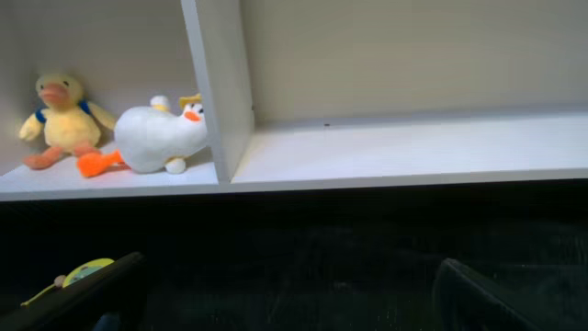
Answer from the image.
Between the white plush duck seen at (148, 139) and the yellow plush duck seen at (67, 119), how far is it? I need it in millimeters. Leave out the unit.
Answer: 172
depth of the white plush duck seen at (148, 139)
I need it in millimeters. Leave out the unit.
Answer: 326
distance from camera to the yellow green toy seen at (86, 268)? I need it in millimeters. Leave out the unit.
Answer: 331
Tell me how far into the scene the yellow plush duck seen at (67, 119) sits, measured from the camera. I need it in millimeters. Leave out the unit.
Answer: 405
